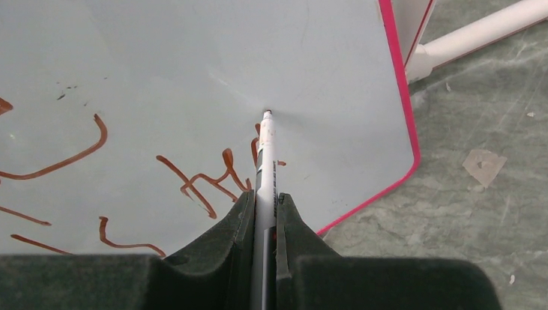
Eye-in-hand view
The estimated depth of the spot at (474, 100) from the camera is 31.3 cm.
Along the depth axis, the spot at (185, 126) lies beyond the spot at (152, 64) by 2.7 cm.
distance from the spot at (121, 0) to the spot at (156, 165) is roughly 8.7 cm
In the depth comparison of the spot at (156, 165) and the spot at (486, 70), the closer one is the spot at (156, 165).
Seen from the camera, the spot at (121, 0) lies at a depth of 12.4 cm.
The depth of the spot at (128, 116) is 15.7 cm.
